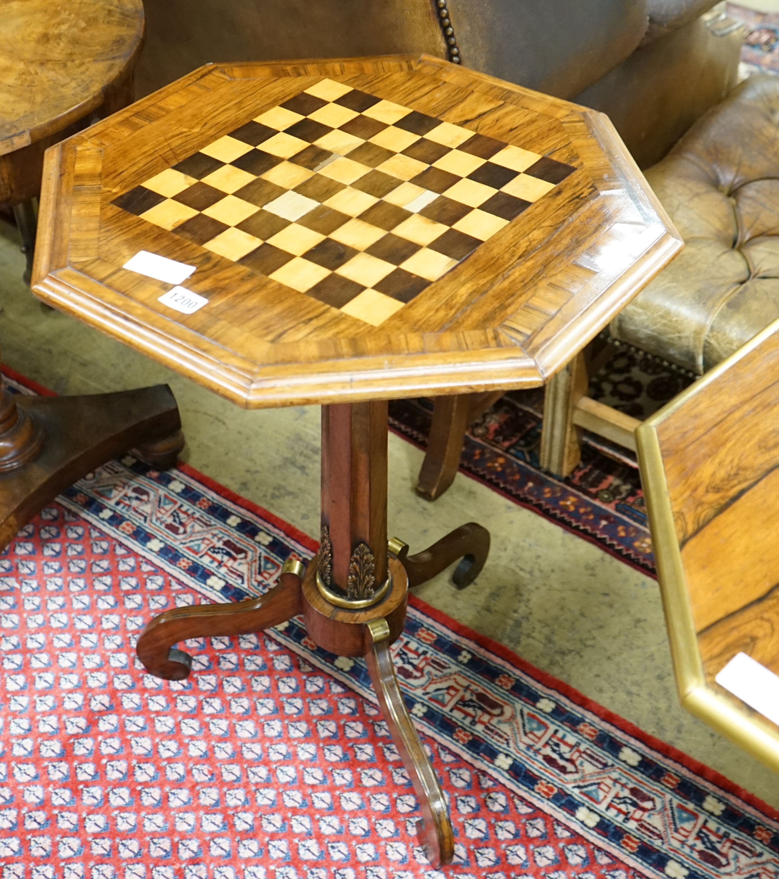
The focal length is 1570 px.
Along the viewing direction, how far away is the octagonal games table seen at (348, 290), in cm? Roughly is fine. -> 127 cm.
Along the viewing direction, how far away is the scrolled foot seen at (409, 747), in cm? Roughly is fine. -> 156 cm.
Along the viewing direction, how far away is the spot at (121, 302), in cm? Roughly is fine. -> 125 cm.
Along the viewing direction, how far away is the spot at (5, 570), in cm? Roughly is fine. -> 185 cm.
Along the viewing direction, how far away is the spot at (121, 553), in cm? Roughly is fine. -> 186 cm.
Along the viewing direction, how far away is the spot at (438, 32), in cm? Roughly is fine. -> 167 cm.
